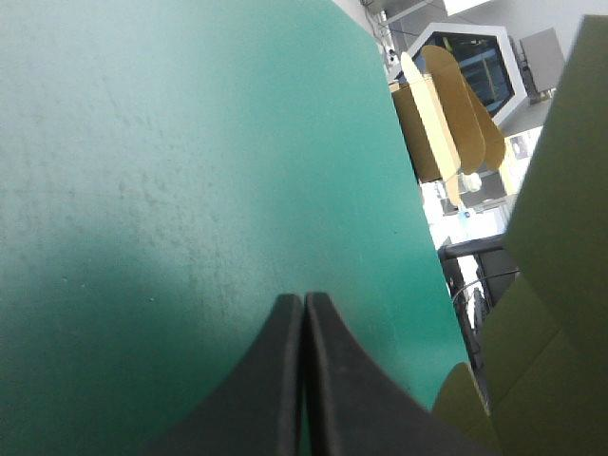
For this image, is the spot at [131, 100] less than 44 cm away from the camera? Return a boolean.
True
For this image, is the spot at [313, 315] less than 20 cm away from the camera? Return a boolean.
True
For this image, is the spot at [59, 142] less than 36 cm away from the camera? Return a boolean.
True
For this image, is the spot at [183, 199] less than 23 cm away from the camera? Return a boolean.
False
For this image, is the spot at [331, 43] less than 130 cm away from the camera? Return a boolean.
True
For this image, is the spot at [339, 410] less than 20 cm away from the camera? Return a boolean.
True
